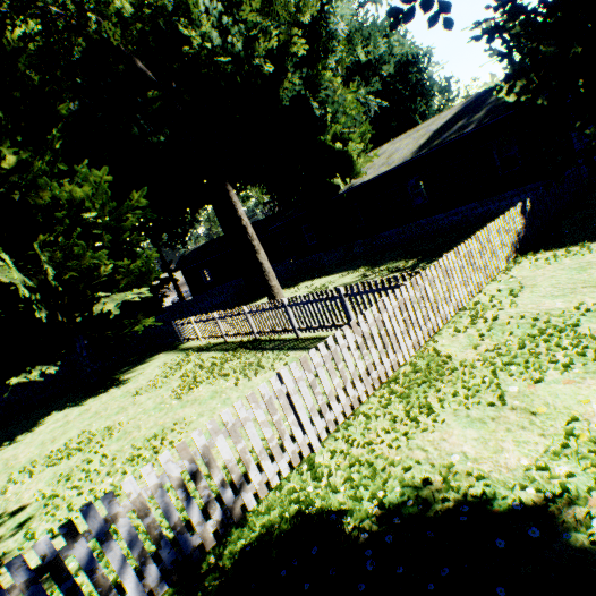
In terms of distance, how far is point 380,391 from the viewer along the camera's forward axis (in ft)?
19.5

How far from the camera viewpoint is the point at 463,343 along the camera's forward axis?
254 inches

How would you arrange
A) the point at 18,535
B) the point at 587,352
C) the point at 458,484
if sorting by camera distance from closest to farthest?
the point at 458,484 → the point at 587,352 → the point at 18,535

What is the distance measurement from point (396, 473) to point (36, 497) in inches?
294

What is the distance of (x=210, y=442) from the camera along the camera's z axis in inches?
166

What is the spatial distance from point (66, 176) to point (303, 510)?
18416 mm

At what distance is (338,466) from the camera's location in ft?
15.1

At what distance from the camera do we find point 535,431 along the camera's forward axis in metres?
3.82

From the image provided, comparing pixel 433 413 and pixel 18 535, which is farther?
pixel 18 535

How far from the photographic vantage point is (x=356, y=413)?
5594mm

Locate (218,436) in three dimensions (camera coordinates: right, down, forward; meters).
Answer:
(-0.92, 1.63, 4.25)

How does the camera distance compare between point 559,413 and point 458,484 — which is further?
point 559,413

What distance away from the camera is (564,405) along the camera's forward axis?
4.01 m

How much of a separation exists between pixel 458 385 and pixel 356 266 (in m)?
16.5

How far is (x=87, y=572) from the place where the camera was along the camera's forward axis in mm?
3362

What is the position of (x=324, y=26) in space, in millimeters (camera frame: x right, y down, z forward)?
(1749, -17346, 23408)

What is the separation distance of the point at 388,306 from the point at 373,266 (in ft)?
41.6

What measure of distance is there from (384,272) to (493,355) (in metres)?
10.7

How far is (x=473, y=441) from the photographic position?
406cm

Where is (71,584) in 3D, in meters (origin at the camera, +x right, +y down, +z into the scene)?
(-2.01, 2.55, 3.28)

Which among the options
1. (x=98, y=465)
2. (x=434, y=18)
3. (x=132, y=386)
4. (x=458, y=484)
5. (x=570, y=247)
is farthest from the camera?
(x=132, y=386)

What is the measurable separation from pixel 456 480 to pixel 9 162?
667 inches

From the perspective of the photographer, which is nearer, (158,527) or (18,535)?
(158,527)
